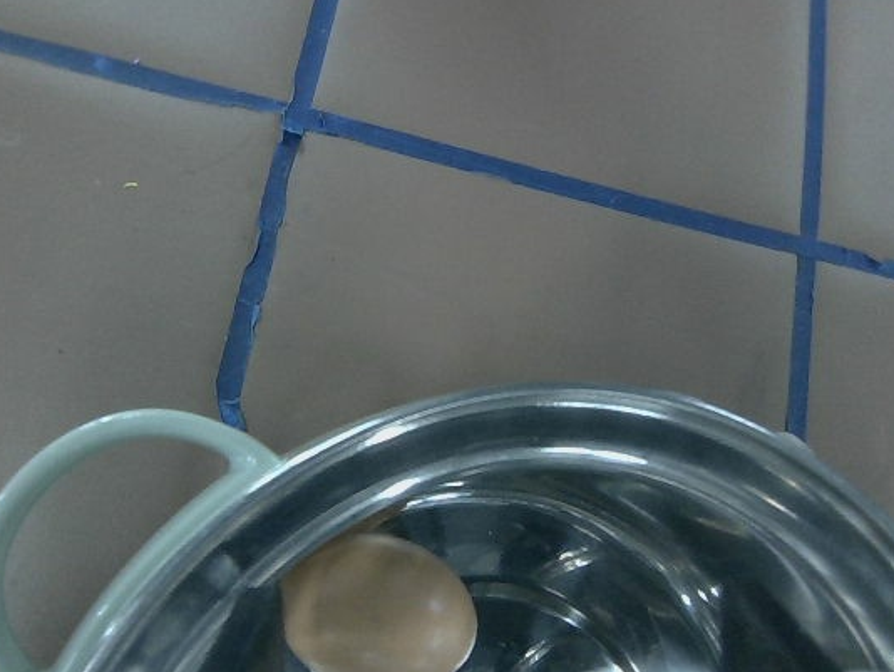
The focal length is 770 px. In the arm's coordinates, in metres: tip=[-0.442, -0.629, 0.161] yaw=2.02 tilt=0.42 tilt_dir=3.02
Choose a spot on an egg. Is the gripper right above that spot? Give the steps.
Egg: pixel (379, 614)
Where the gripper would land: (421, 582)
Gap right in the image ≈ -0.013 m
Gap up in the image ≈ -0.009 m
Image right, in the arm's axes = (cos(yaw), sin(yaw)) = (cos(2.02), sin(2.02)) = (-0.434, 0.901)
Image up, in the arm's axes = (-sin(yaw), cos(yaw)) = (-0.901, -0.434)
Move = gap right · image right + gap up · image up = -0.013 · (-0.434, 0.901) + (-0.009) · (-0.901, -0.434) = (0.014, -0.008) m
Goal = tip + move = (-0.442, -0.629) + (0.014, -0.008) = (-0.428, -0.637) m
Length of the move = √(0.014² + (-0.008)²) = 0.016 m
Lined up (within 0.02 m)? 0.016 < 0.02, so yes
